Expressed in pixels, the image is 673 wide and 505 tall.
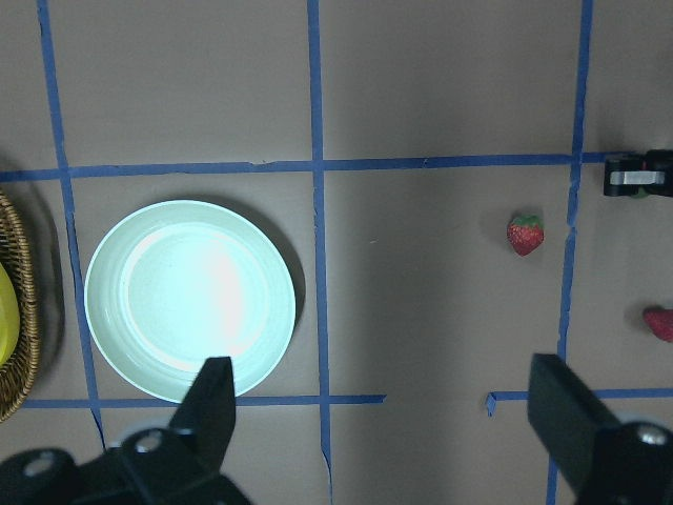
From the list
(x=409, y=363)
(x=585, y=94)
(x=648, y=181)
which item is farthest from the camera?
(x=409, y=363)

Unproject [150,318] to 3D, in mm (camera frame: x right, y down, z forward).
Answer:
(-189, 66, 480)

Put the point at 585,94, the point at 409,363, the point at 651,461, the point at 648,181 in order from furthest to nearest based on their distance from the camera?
the point at 409,363 → the point at 585,94 → the point at 648,181 → the point at 651,461

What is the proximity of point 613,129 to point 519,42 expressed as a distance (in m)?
0.12

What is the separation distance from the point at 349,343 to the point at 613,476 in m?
0.41

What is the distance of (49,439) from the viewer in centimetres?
51.5

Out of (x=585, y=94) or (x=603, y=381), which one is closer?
(x=585, y=94)

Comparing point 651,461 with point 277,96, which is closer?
point 651,461

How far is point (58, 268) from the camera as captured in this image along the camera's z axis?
18.77 inches

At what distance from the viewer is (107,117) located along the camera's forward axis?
447 mm

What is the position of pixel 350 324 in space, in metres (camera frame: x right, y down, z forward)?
(0.006, 0.073, 0.486)

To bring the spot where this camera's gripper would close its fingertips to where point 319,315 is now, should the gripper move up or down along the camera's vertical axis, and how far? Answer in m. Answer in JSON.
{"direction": "down", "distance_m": 0.025}

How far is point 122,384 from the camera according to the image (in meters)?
0.50

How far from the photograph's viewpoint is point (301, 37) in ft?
1.42

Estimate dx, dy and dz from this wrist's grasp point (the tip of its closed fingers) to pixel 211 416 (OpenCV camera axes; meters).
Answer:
(-0.044, 0.002, -0.037)

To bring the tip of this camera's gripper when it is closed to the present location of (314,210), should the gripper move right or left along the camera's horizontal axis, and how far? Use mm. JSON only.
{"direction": "left", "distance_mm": 40}

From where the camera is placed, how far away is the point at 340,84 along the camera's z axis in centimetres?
43.9

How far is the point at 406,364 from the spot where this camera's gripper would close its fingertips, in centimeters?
34.7

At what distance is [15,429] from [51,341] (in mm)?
112

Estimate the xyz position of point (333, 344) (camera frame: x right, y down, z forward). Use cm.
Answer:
(-1.1, 9.4, 49.0)

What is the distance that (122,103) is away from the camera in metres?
0.44

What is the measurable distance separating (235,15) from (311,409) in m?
0.38

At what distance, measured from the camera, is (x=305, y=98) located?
0.44 m

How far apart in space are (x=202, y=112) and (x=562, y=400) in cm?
40.5

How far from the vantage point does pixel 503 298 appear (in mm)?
479

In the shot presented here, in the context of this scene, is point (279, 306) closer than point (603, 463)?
No

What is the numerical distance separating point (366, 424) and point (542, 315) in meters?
0.21
